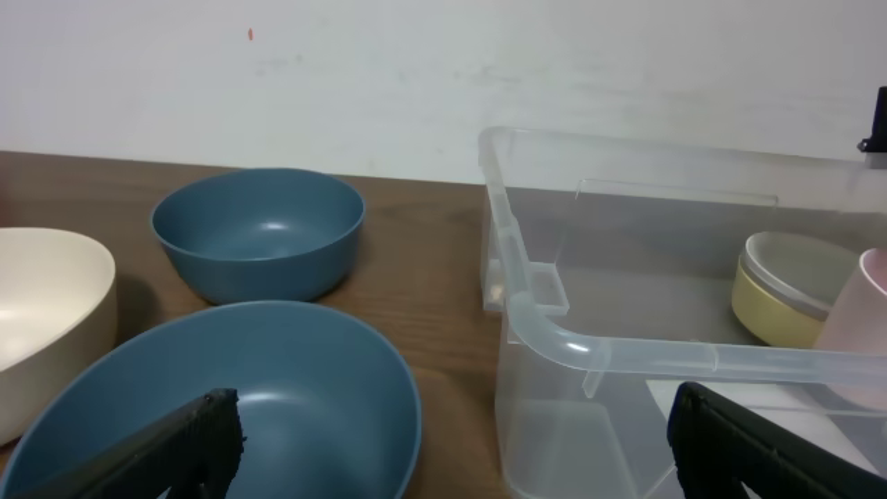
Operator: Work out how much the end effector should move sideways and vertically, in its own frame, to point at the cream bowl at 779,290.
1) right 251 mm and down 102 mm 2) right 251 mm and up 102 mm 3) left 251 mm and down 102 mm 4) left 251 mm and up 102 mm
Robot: 1
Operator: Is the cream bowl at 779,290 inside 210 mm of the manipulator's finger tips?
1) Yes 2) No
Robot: 2
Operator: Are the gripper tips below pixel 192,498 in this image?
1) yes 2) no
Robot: 2
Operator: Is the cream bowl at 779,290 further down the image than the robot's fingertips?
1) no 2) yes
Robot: 1
